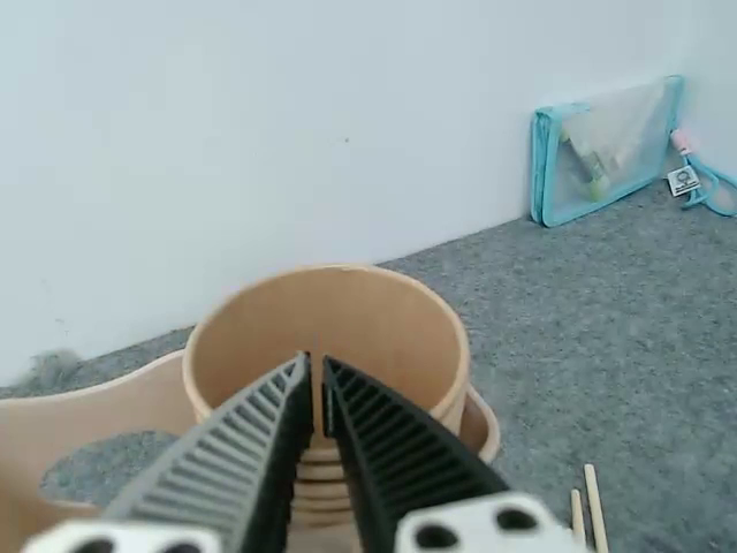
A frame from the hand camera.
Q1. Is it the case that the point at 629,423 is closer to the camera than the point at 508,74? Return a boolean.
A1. True

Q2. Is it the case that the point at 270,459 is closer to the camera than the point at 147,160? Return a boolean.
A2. True

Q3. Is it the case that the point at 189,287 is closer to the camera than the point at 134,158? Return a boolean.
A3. False

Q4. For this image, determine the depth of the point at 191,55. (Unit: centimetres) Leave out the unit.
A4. 35.3

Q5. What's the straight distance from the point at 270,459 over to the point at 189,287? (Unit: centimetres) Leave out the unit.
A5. 36.6

